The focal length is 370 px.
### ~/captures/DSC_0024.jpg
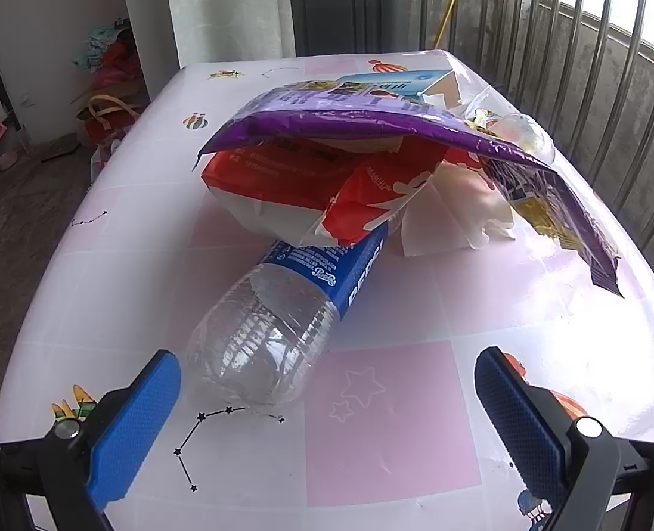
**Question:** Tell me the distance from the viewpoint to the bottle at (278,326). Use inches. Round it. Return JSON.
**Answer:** {"answer_in": 7}

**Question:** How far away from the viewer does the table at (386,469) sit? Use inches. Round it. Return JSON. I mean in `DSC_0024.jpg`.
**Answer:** {"answer_in": 7}

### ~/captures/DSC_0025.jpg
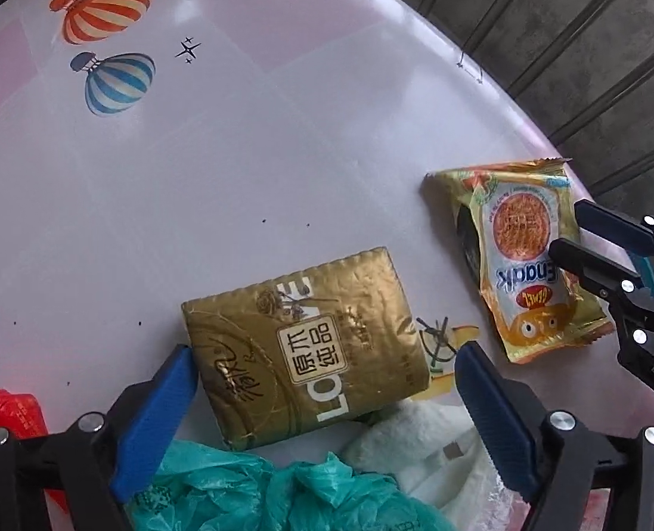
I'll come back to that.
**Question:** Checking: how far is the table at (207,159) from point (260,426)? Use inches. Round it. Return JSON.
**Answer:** {"answer_in": 4}

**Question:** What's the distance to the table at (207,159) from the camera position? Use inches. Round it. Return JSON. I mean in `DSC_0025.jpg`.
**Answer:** {"answer_in": 6}

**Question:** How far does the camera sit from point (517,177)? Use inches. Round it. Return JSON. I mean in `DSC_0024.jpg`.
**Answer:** {"answer_in": 5}

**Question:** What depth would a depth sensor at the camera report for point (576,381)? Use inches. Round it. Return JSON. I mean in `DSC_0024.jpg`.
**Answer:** {"answer_in": 8}

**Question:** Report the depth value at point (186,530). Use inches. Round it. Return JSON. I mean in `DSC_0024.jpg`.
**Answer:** {"answer_in": 6}

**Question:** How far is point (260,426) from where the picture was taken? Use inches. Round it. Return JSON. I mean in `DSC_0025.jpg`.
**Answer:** {"answer_in": 4}

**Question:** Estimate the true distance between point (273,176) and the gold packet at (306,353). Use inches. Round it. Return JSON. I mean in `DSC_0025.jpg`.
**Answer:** {"answer_in": 3}

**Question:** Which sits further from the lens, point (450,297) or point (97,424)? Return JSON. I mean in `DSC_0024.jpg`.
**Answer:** {"answer": "point (450,297)"}

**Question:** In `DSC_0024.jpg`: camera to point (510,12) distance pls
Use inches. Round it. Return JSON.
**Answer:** {"answer_in": 47}

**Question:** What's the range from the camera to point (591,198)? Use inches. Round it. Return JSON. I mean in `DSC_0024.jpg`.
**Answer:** {"answer_in": 12}

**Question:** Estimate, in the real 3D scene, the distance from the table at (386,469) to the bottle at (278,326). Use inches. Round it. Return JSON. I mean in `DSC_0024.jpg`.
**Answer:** {"answer_in": 4}

